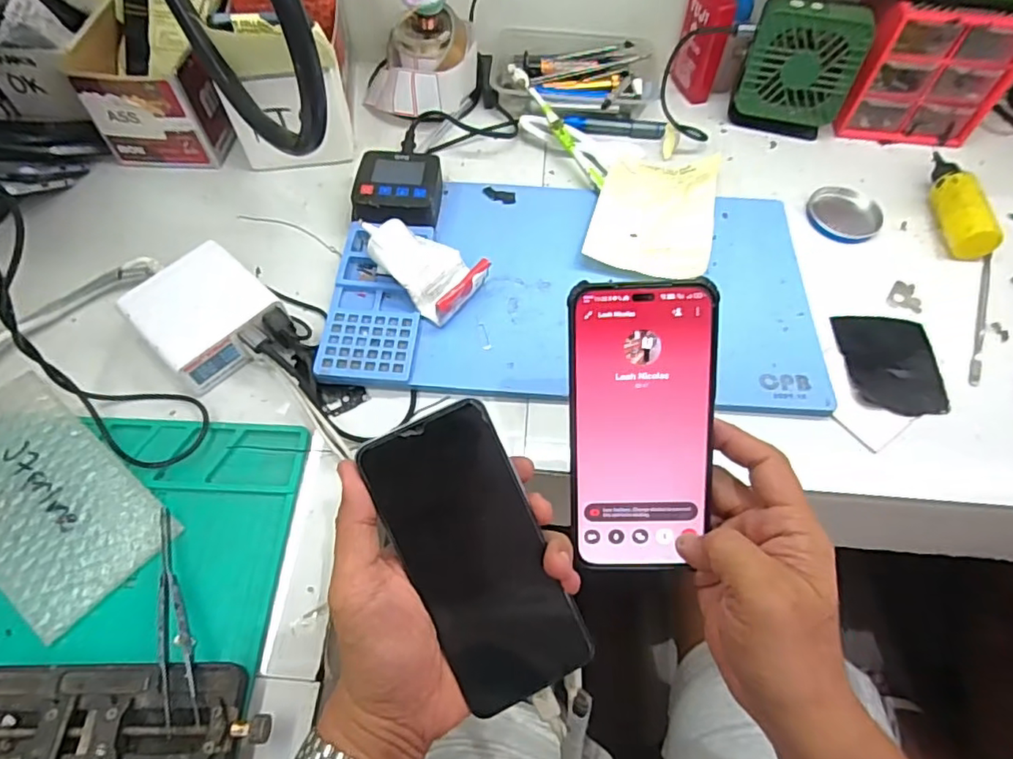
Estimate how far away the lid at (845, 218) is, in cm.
52.7
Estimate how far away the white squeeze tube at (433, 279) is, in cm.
45.9
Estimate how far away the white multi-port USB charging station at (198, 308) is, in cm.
44.5
